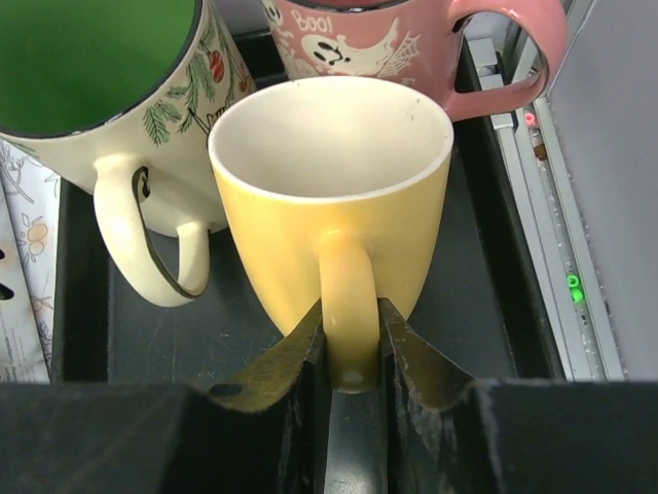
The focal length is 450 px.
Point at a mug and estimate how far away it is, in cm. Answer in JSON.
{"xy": [329, 148], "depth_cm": 18.9}
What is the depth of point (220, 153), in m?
0.148
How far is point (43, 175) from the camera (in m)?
0.281
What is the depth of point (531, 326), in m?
0.207
